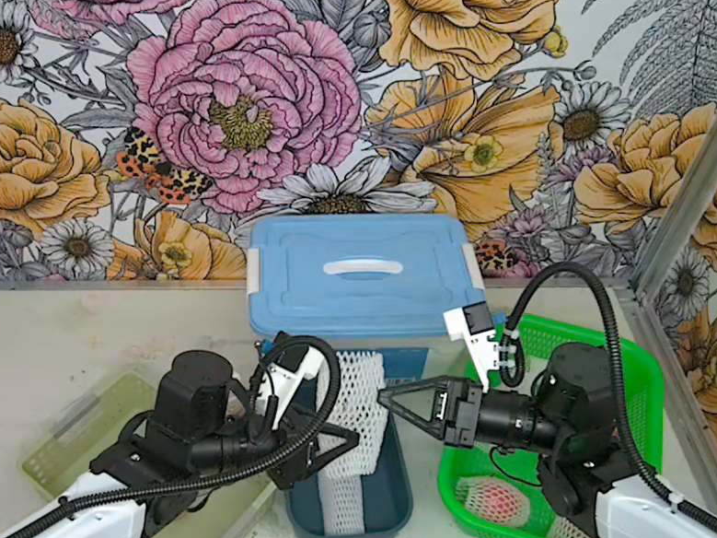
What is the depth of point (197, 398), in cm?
62.1
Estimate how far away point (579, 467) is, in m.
0.65
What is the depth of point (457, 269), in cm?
101.5
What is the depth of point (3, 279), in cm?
127.1
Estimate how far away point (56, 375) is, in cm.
111.4
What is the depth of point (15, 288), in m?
1.26
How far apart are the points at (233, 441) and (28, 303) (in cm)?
70.0
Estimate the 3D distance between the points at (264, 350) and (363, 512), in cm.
34.8
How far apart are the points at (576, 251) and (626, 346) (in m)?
0.28
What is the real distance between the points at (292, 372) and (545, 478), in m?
0.26
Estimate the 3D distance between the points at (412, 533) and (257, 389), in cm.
37.1
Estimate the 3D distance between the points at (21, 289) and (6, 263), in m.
0.05
